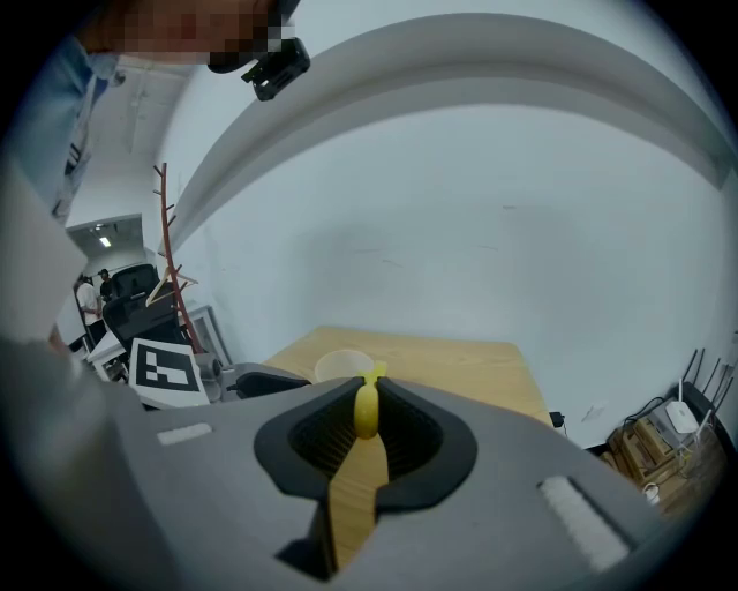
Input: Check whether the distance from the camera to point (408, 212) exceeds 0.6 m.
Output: no
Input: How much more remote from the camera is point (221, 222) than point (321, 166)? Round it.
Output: 0.28 m
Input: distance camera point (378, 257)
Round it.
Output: 0.45 m
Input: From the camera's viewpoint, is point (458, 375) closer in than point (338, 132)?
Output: yes
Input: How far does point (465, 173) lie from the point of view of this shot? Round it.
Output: 0.31 m
